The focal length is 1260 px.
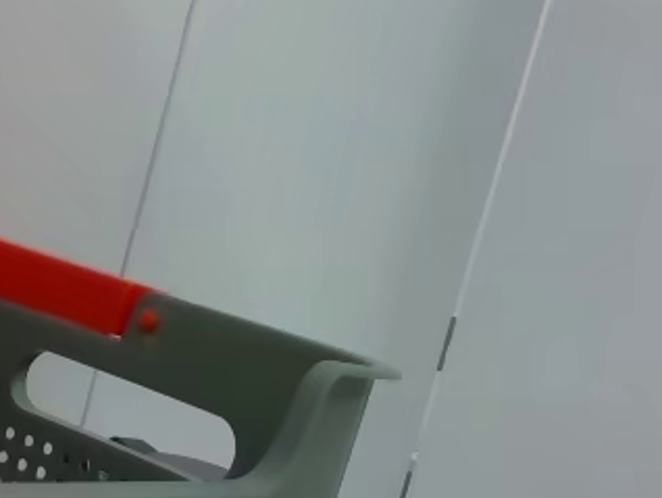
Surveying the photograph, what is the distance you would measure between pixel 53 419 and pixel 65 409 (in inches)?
6.09

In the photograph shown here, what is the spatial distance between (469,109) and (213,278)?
11.24 inches

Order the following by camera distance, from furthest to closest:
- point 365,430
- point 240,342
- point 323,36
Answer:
point 365,430 > point 323,36 > point 240,342

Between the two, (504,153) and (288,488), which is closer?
(288,488)

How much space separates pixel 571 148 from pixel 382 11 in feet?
0.76

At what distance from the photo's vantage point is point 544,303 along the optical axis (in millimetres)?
965

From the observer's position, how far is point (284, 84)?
0.74 meters

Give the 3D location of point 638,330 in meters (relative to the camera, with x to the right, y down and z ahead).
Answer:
(0.218, 0.059, 0.930)

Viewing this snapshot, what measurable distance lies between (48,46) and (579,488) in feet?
1.76

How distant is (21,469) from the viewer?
0.50 m

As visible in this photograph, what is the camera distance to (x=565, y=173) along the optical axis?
971 millimetres

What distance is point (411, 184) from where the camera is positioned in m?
0.89

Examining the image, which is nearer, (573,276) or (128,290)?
(128,290)

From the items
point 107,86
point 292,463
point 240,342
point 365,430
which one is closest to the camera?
point 292,463

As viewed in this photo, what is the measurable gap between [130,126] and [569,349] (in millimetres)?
435

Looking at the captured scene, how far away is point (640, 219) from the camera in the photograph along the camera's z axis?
0.94m

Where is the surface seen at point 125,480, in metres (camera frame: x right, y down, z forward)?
(-0.079, 0.089, 0.481)

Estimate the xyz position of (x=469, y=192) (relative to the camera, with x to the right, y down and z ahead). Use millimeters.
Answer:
(102, -41, 963)

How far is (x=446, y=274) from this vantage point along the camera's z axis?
96.6 centimetres

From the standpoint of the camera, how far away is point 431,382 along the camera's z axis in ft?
3.25

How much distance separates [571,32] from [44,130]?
0.51m

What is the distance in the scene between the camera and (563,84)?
3.220ft

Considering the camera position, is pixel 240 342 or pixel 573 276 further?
pixel 573 276
